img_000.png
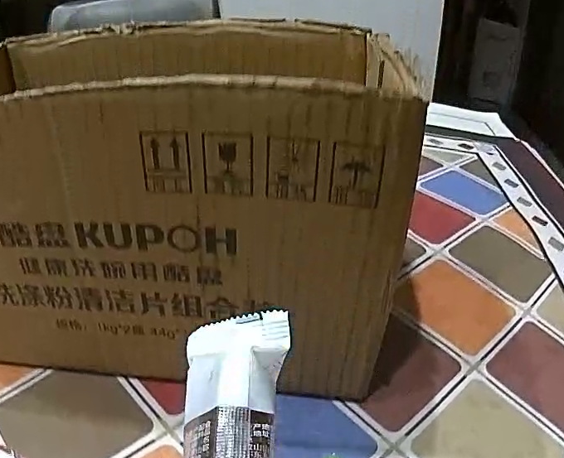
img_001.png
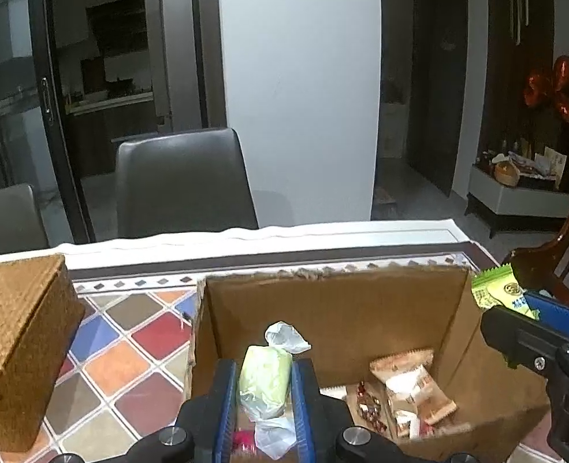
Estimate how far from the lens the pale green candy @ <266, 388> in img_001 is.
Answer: 109 mm
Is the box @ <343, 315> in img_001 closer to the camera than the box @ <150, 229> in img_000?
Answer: no
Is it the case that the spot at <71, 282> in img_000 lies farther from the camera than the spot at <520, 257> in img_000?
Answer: no
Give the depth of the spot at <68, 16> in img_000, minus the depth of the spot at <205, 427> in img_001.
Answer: 917 mm
